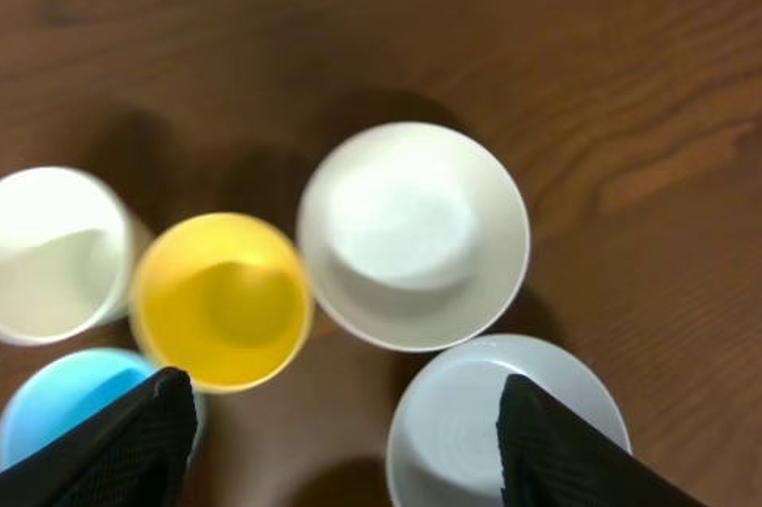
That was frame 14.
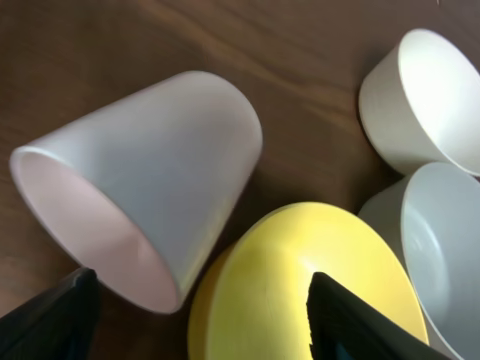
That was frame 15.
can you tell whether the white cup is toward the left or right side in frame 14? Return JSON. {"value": "left"}
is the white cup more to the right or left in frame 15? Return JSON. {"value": "right"}
